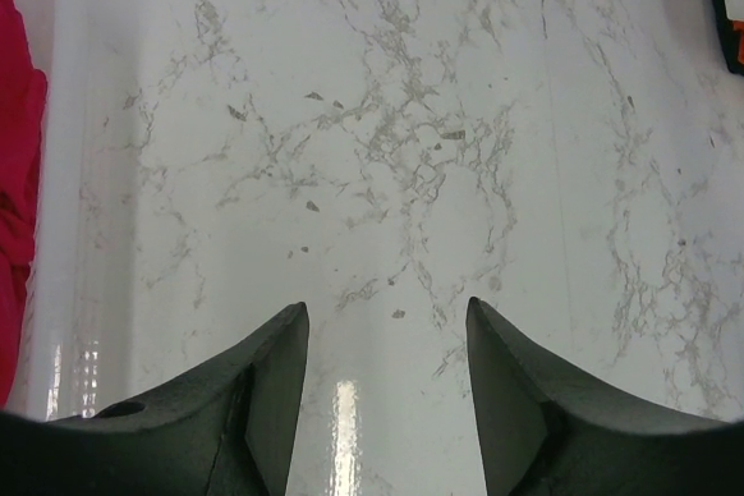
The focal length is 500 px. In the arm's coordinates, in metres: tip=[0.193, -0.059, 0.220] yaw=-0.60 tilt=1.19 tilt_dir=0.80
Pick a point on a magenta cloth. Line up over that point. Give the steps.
Magenta cloth: at (9, 90)
Where the gripper would land: (270, 359)
Error right in the picture ≈ -0.155 m
Error up in the picture ≈ 0.135 m
Picture right, in the arm's axes = (cos(yaw), sin(yaw)) = (cos(-0.60), sin(-0.60)) = (0.825, -0.565)
Picture up, in the arm's axes = (-sin(yaw), cos(yaw)) = (0.565, 0.825)
Move = error right · picture right + error up · picture up = -0.155 · (0.825, -0.565) + 0.135 · (0.565, 0.825) = (-0.052, 0.199) m
Target = tip + move = (0.193, -0.059) + (-0.052, 0.199) = (0.141, 0.140) m
Length of the move = √((-0.052)² + 0.199²) = 0.206 m
Lined up before the move (within 0.02 m)? 0.206 ≥ 0.02, so no
